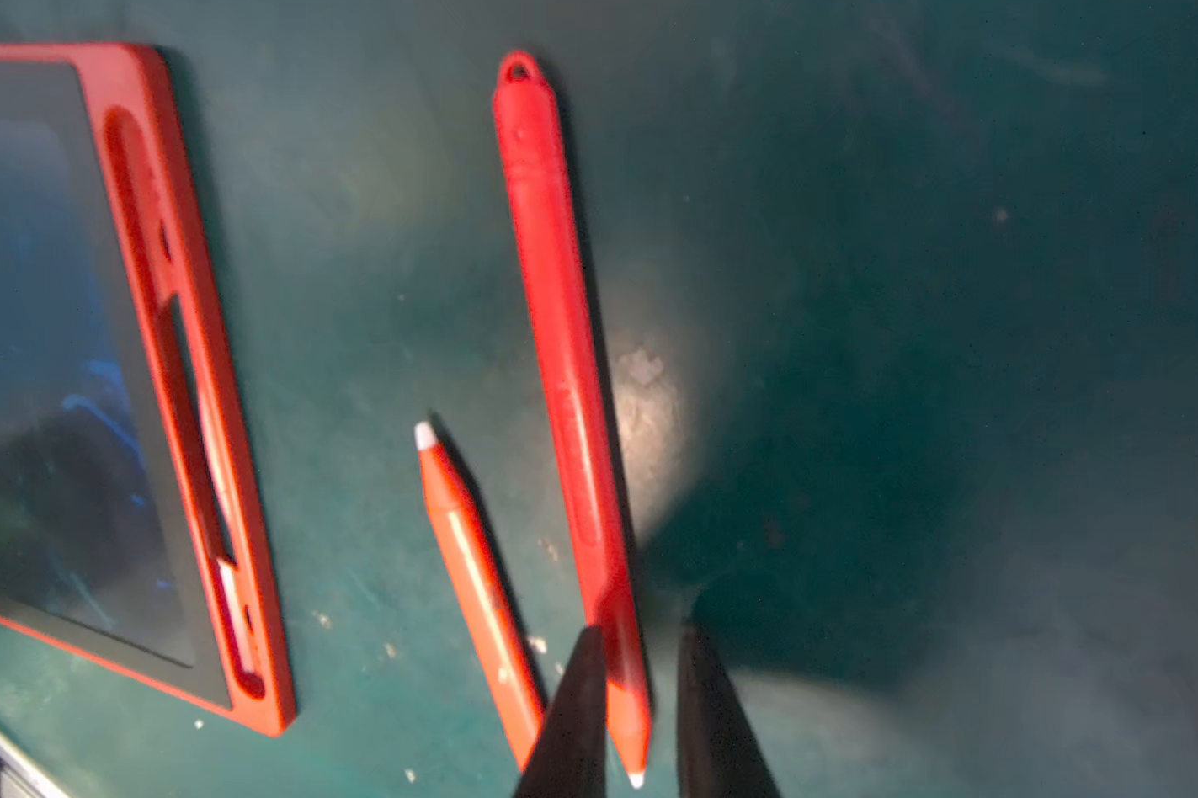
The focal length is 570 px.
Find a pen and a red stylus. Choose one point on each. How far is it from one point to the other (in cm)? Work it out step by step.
Pen: at (452, 512), depth ~ 9.8 cm
Red stylus: at (524, 98), depth ~ 7.3 cm
Offset in the image plane ~ 5.9 cm
Depth offset = 9.8 - 7.3 = 2.5 cm
Total distance = sqrt(offset in the image plane**2 + depth offset**2) = sqrt(5.9**2 + 2.5**2) = 6.4 cm
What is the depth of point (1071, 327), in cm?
6.5
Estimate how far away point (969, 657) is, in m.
0.081
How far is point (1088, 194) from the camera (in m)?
0.061
